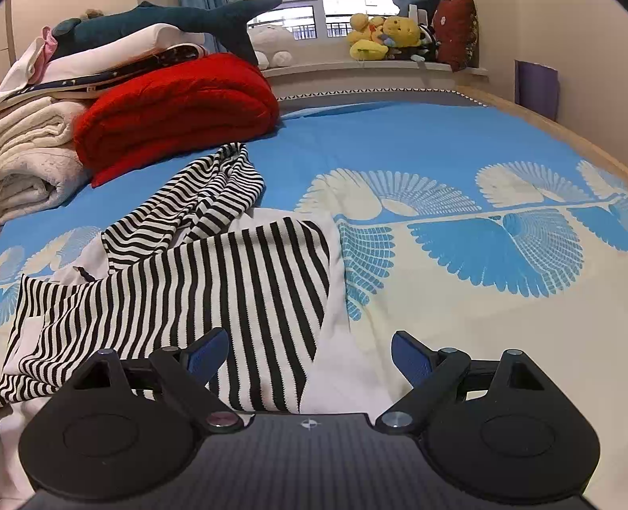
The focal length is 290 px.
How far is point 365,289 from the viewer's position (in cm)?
27.6

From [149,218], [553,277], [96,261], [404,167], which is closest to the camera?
[553,277]

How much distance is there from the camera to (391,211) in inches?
15.08

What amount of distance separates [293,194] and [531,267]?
34.9cm

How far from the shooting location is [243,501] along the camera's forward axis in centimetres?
3.4

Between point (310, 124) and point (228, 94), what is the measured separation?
9.46 inches

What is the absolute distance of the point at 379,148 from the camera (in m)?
0.567

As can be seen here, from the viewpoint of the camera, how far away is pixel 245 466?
0.042 metres

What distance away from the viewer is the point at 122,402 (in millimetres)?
53

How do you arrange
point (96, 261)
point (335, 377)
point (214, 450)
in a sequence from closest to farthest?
point (214, 450), point (335, 377), point (96, 261)

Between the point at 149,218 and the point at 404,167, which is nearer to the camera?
the point at 149,218

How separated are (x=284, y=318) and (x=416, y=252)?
16.7cm

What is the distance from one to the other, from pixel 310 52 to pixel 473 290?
1232 millimetres

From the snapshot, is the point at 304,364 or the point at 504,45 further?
the point at 504,45

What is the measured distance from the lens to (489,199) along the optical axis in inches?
15.19

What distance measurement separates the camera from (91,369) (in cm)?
6.7

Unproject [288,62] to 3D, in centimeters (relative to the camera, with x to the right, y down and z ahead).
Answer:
(-10.1, -78.7, 102.4)

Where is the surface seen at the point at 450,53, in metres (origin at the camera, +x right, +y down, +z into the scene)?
(0.611, -0.909, 0.994)

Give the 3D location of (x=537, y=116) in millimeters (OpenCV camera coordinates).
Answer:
(725, -458, 680)

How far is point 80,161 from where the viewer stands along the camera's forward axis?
0.629m

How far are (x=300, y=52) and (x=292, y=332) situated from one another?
1249 mm

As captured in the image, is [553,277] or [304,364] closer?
[304,364]

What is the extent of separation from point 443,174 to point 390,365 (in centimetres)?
36.9
